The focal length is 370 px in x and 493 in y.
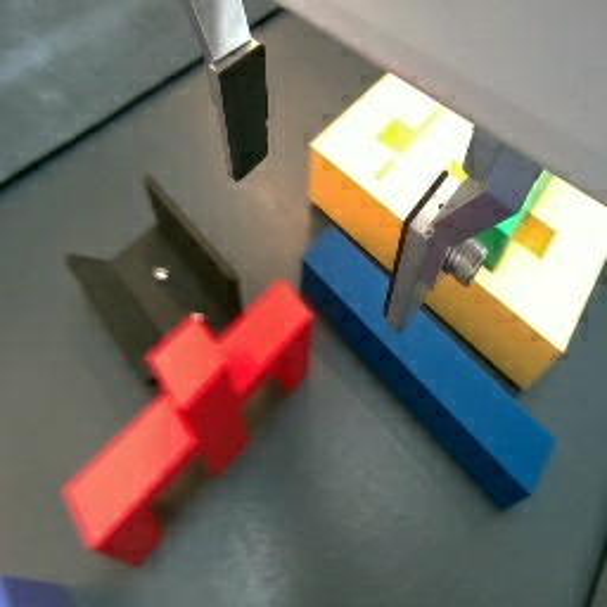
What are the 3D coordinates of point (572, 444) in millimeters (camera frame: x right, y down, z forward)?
(208, 80, 276)

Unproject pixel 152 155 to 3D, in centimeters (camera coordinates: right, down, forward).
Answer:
(-15.7, -12.1, 40.2)

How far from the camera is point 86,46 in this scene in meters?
0.41

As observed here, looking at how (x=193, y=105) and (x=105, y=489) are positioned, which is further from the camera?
(x=193, y=105)

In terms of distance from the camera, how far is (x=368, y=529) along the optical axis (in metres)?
0.25

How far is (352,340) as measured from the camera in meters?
0.30

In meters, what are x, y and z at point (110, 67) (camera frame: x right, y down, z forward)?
(-0.214, -0.203, 0.421)

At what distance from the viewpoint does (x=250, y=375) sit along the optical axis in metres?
0.22

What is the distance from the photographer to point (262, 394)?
289mm

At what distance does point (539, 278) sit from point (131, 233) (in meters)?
0.35

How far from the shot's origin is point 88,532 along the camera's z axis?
0.18 metres

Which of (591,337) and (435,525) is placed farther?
(591,337)

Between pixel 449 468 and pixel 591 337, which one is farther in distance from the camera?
pixel 591 337

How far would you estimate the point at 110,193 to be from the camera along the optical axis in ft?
1.24

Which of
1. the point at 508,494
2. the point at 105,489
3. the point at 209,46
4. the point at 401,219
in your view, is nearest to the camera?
the point at 209,46

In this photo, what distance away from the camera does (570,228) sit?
294 millimetres

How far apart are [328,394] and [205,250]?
0.418 ft

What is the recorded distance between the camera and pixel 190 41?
46.6 centimetres

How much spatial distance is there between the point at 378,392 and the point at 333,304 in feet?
0.21

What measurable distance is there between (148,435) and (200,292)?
0.13 m

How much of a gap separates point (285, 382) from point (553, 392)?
0.704 ft

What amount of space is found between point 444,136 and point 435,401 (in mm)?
195

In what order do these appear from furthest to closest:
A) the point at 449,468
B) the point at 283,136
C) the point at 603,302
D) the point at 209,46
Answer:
the point at 283,136 → the point at 603,302 → the point at 449,468 → the point at 209,46
